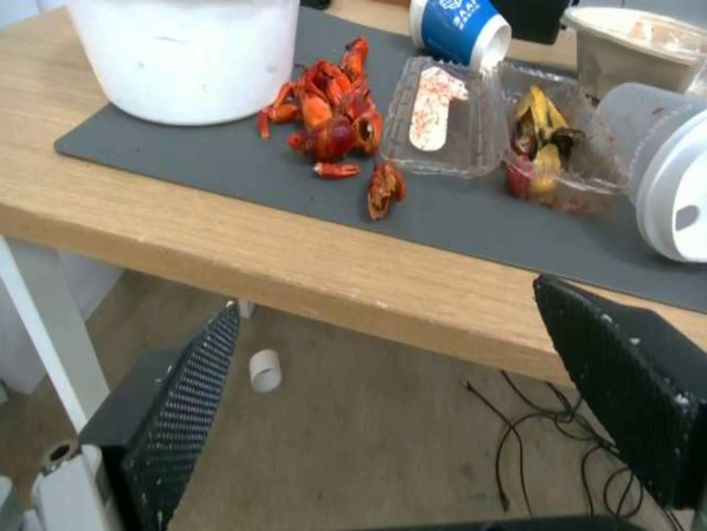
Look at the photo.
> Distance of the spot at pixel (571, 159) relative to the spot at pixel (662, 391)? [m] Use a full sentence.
Taking depth into account, the spot at pixel (662, 391) and the spot at pixel (571, 159) are 0.29 m apart.
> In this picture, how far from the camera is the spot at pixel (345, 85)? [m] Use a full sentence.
The spot at pixel (345, 85) lies at roughly 0.36 m from the camera.
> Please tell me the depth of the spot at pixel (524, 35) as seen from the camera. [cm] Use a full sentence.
Looking through the camera, the spot at pixel (524, 35) is about 60 cm away.
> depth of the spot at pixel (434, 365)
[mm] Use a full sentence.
The range from the camera to the spot at pixel (434, 365) is 1083 mm.
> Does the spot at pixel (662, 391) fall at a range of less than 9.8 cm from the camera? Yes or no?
Yes.
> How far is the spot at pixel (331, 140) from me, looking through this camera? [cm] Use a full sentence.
The z-distance from the camera to the spot at pixel (331, 140) is 28 cm.
